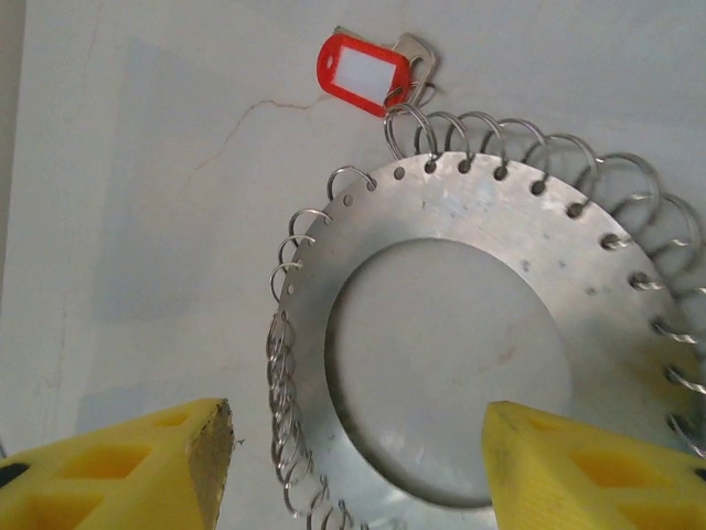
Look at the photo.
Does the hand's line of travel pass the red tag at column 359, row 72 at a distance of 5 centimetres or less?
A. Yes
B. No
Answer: B. No
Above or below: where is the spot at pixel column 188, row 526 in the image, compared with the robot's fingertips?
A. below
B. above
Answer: A. below
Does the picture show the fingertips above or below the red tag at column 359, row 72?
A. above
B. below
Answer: B. below
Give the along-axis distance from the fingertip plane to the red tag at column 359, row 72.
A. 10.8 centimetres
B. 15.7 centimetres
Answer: A. 10.8 centimetres
